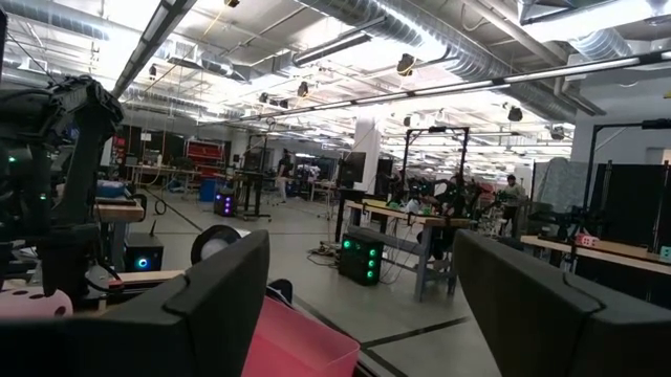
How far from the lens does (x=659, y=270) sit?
179.8cm

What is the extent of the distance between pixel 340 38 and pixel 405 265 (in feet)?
8.962

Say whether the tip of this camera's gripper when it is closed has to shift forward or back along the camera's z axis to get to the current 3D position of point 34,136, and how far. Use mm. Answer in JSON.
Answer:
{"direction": "forward", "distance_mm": 348}

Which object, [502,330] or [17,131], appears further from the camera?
[17,131]

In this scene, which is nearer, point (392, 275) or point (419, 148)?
point (392, 275)

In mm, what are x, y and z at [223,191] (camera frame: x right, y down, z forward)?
(-1771, 56, 5478)

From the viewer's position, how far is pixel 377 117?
530.4 centimetres

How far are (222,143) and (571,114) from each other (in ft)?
17.012

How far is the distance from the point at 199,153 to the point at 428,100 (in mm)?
3754

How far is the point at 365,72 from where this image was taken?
5.297 metres

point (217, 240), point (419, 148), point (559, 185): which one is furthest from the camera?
point (419, 148)

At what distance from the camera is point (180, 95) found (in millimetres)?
5460

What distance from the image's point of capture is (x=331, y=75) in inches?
216.89

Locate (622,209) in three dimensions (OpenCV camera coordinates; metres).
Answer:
(1.984, 0.154, 2.320)

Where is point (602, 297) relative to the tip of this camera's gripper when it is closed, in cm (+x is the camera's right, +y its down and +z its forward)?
(4.0, 0.2, -4.5)

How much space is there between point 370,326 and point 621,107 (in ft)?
13.214

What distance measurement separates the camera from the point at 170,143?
5.357 metres

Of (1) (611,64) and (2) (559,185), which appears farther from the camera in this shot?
(1) (611,64)

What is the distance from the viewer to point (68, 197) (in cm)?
54.4

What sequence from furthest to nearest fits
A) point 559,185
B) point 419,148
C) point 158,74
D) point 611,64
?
1. point 158,74
2. point 419,148
3. point 611,64
4. point 559,185

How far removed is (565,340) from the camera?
6.3 cm

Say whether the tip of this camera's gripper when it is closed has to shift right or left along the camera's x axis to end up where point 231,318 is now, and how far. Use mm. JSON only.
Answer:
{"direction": "left", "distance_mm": 34}

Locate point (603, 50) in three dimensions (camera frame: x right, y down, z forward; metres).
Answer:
(2.524, -1.282, 3.158)

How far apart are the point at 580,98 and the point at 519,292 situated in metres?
5.309

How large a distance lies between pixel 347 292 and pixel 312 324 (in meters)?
2.881

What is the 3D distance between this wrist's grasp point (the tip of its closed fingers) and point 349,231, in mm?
3697

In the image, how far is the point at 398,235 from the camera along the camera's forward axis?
383.2 cm
